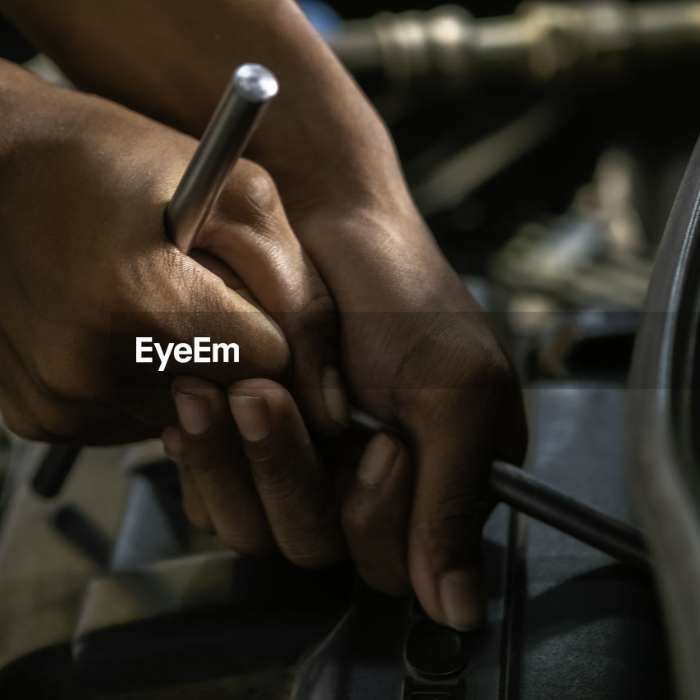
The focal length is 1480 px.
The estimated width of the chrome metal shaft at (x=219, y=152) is 1 cm.
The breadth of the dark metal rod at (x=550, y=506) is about 1 cm.
